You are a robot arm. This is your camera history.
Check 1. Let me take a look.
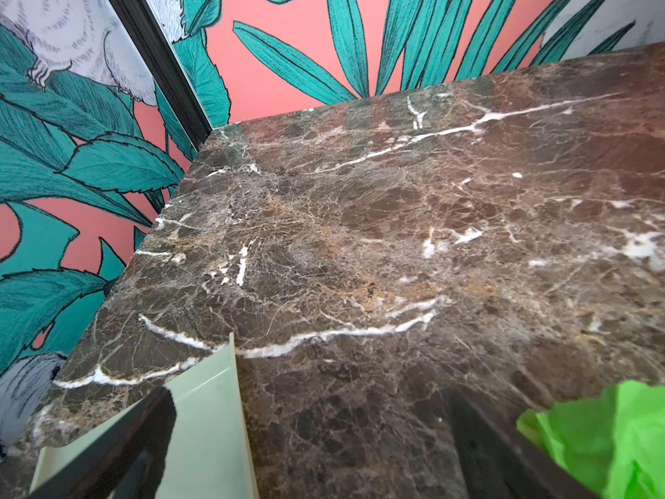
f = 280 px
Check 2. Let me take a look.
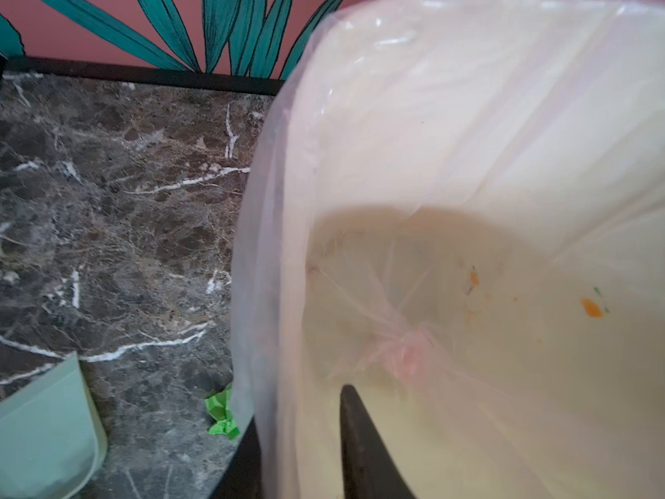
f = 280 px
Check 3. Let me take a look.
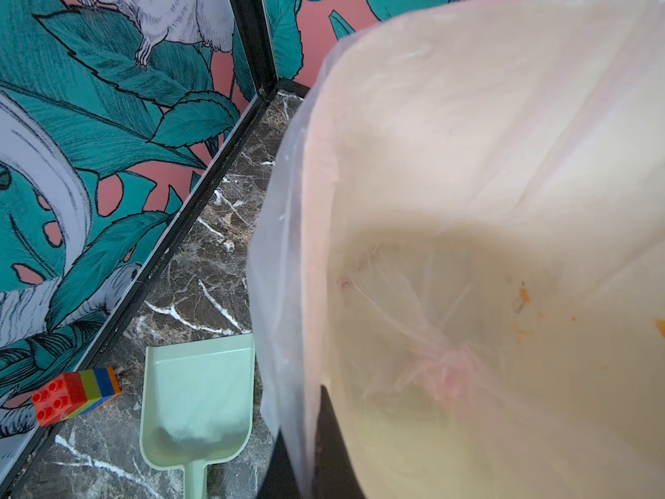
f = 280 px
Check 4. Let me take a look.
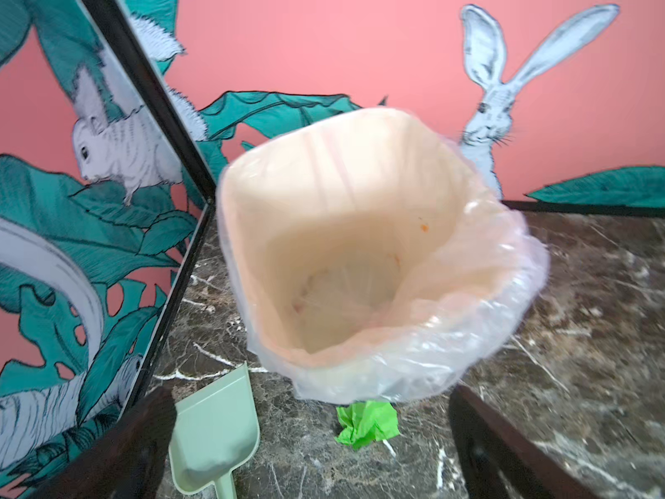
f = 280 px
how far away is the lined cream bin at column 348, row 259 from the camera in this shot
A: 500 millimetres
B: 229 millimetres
A: 500 millimetres
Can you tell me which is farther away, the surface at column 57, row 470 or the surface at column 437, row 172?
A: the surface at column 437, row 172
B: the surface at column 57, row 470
B: the surface at column 57, row 470
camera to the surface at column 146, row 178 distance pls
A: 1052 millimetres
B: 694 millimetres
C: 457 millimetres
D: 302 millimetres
C: 457 millimetres
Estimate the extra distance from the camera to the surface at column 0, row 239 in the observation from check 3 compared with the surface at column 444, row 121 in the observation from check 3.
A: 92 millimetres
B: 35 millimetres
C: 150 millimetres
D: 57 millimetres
A: 92 millimetres
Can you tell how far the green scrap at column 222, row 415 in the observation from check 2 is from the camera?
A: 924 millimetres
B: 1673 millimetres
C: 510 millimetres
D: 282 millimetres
D: 282 millimetres
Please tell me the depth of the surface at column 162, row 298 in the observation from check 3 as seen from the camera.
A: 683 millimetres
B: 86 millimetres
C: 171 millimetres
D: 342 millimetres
D: 342 millimetres
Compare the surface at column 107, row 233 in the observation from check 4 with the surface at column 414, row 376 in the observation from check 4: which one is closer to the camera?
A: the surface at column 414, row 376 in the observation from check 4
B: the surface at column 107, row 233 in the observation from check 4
A: the surface at column 414, row 376 in the observation from check 4
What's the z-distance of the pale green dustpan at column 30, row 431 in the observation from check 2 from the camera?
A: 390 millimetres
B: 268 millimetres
B: 268 millimetres
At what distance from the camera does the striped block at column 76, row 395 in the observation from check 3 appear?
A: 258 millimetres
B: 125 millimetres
A: 258 millimetres
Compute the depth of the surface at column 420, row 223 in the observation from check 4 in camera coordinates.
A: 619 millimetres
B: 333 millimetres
B: 333 millimetres
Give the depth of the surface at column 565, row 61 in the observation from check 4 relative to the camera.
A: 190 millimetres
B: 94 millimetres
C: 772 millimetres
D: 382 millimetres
D: 382 millimetres
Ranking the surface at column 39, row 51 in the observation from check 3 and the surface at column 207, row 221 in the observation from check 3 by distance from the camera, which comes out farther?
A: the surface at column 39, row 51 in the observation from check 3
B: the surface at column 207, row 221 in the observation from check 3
B: the surface at column 207, row 221 in the observation from check 3
